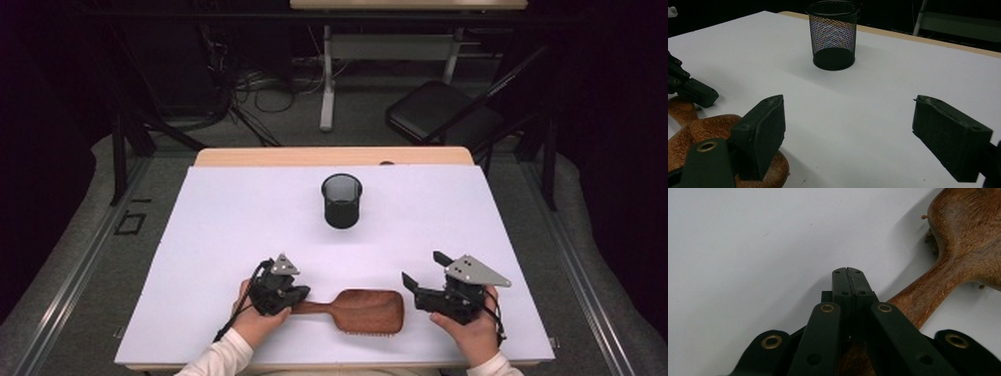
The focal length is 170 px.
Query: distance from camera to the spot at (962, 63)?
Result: In camera coordinates, the spot at (962, 63) has a depth of 12.7 inches.
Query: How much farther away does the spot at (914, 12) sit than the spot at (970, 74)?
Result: Measured from the camera, the spot at (914, 12) sits behind the spot at (970, 74) by 56.9 inches.
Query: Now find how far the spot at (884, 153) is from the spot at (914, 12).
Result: Measured point to point, the spot at (914, 12) and the spot at (884, 153) are 76.9 inches apart.
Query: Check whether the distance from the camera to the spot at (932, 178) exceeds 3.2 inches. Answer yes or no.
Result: Yes
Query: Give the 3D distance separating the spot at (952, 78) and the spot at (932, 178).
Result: The spot at (952, 78) and the spot at (932, 178) sit about 7.6 inches from each other.
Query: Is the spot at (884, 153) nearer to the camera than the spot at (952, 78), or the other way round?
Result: Between the spot at (952, 78) and the spot at (884, 153), the one closer to the camera is the spot at (884, 153).
